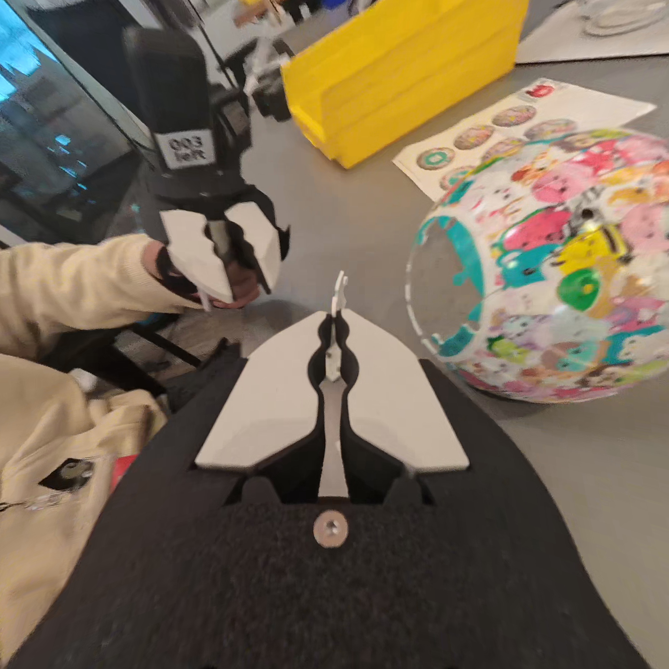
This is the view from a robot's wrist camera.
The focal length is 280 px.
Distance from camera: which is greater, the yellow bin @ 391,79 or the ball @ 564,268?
yellow bin
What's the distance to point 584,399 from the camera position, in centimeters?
12.5
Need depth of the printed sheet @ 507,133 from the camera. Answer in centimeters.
32.4
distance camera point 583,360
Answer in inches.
4.0
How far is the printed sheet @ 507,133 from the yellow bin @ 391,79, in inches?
6.1
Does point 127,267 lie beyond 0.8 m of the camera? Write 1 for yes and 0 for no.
0
